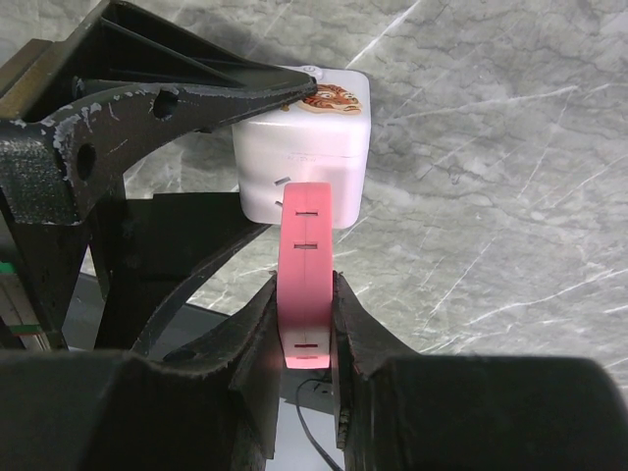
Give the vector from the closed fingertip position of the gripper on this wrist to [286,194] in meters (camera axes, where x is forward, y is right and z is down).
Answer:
(-0.018, -0.007, -0.032)

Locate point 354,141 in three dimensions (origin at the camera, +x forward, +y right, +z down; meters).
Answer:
(0.153, 0.013, -0.036)

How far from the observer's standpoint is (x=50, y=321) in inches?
3.90

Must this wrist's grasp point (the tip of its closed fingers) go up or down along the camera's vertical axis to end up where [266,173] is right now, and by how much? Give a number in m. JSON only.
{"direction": "up", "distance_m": 0.044}

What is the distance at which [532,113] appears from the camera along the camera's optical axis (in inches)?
7.80

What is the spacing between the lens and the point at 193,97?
11.3 cm

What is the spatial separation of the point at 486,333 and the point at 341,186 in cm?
23.2

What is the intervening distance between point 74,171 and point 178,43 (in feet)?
0.308

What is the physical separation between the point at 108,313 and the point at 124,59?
91 millimetres

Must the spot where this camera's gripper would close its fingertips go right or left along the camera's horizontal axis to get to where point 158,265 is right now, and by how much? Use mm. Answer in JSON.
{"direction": "left", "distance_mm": 63}

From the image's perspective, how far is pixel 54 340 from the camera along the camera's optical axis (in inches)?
4.57

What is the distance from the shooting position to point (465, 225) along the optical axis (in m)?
0.250

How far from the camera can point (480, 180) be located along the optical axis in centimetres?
22.7

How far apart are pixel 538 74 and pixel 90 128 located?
19.4 centimetres

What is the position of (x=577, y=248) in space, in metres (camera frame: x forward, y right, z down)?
(0.257, 0.172, 0.010)

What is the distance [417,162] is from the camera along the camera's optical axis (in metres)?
0.222

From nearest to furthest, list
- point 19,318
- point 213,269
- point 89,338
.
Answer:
1. point 19,318
2. point 213,269
3. point 89,338

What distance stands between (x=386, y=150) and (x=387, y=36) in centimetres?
6.0

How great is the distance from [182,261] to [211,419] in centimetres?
13.1

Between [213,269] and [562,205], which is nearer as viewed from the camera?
[213,269]

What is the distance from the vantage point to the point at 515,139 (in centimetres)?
20.8

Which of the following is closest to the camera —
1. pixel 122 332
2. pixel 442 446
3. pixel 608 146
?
pixel 442 446

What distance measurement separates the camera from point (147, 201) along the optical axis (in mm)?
192

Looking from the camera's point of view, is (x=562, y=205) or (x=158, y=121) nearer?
(x=158, y=121)

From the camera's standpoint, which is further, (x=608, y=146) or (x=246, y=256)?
(x=246, y=256)

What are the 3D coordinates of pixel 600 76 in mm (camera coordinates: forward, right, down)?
(184, 134, -76)

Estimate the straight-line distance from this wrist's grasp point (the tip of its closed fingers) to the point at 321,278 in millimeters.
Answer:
37
